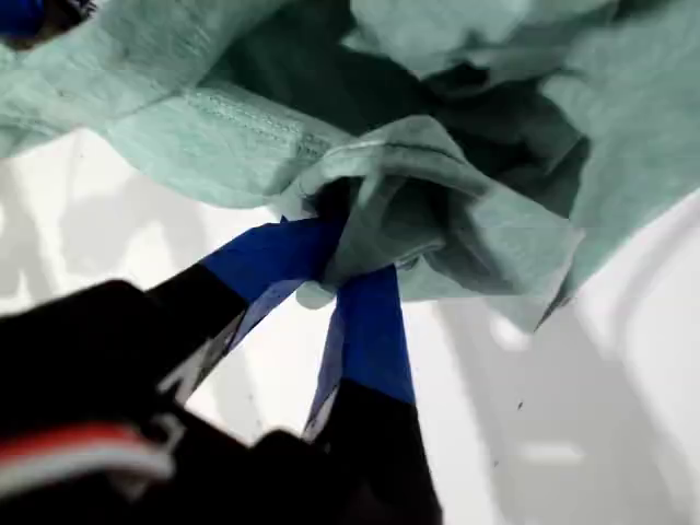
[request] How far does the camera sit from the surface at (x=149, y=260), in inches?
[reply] 11.9 inches
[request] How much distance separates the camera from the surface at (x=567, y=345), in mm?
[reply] 191 millimeters
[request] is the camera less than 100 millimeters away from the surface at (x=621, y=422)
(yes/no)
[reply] no
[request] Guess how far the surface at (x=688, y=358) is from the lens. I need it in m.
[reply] 0.174 meters
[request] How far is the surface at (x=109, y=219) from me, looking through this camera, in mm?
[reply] 310 millimeters
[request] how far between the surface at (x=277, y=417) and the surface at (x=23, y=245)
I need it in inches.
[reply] 9.0 inches
